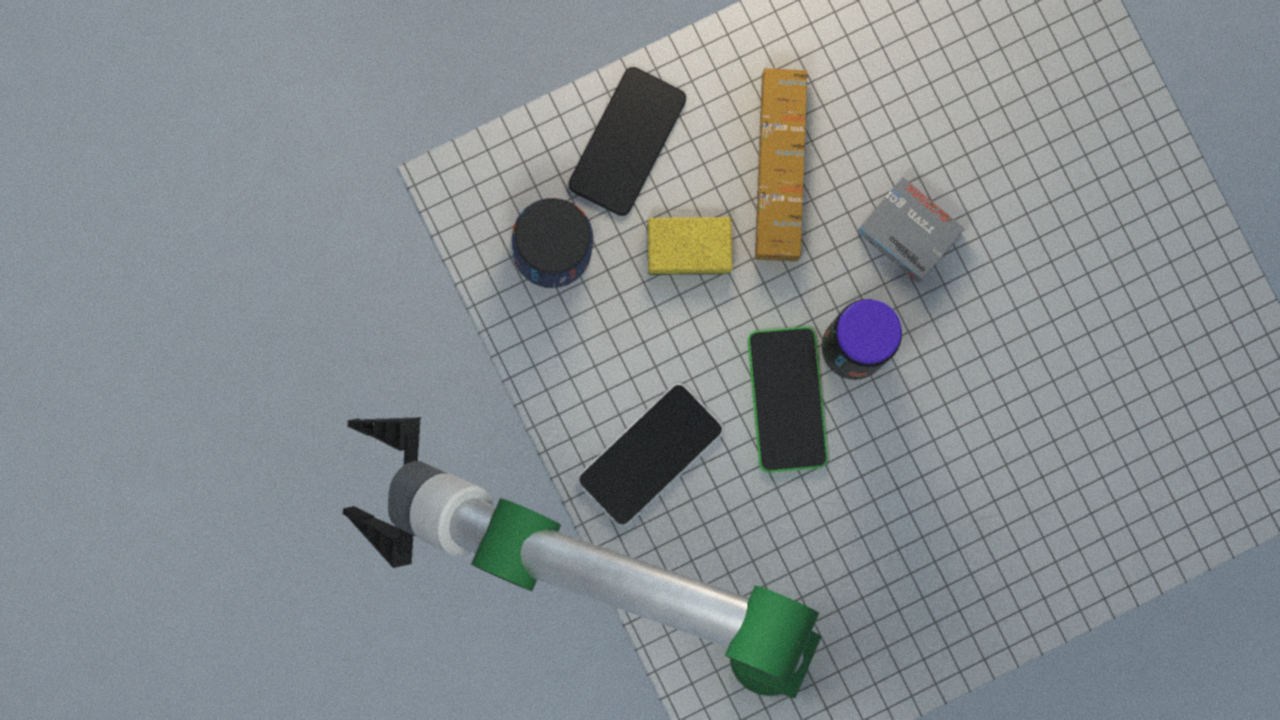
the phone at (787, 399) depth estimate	3.07 m.
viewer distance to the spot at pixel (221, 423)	3.92 m.
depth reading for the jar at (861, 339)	2.94 m.
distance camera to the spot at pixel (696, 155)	3.10 m.
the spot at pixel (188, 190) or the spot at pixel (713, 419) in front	The spot at pixel (713, 419).
